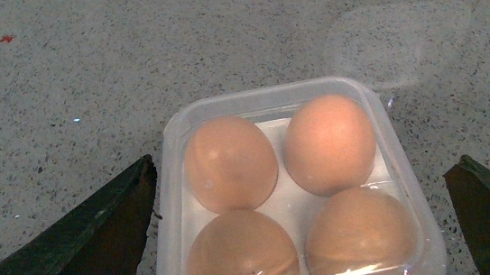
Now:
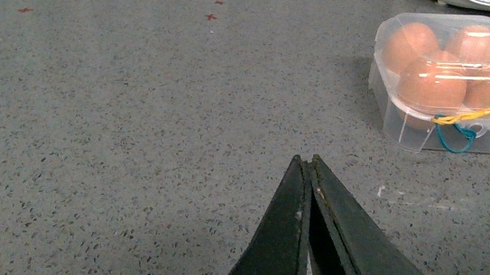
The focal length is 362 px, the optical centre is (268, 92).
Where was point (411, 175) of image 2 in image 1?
out of view
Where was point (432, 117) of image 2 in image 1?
out of view
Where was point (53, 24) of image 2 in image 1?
out of view
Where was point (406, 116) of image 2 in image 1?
out of view
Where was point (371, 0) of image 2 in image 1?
out of view
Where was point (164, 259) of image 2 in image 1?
out of view
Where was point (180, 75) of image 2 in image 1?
out of view
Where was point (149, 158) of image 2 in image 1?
out of view
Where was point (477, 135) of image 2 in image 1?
out of view
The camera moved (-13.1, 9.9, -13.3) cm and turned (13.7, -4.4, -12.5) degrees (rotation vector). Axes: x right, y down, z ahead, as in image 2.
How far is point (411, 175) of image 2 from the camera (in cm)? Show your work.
Same point in image 1: out of view, so can't triangulate
Estimated depth: about 23.1 cm
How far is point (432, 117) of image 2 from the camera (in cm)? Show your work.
Same point in image 1: out of view, so can't triangulate
Estimated depth: about 23.0 cm
